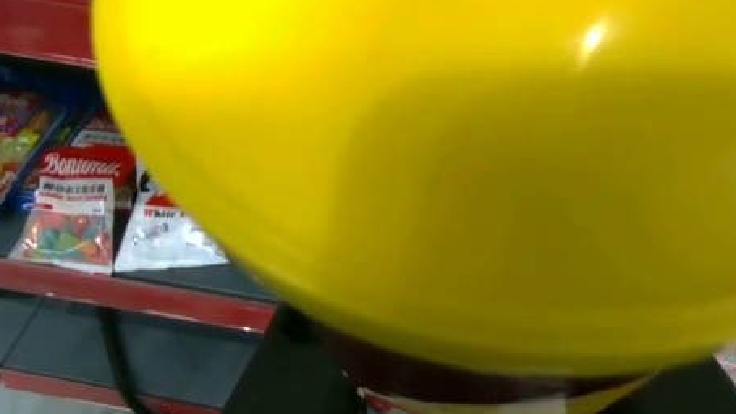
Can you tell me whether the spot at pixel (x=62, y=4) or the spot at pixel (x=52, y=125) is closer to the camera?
The spot at pixel (x=62, y=4)

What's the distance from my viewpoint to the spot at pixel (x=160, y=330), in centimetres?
About 107 centimetres

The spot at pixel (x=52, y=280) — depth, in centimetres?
About 71 centimetres

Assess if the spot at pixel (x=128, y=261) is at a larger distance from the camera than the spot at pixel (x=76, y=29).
Yes

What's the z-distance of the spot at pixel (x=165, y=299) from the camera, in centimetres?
About 69 centimetres

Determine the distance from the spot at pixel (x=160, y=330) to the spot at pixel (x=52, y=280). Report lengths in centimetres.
About 38 centimetres

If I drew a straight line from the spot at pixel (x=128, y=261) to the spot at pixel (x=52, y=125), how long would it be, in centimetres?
About 24 centimetres

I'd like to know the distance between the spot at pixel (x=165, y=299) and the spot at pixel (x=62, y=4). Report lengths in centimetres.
About 44 centimetres

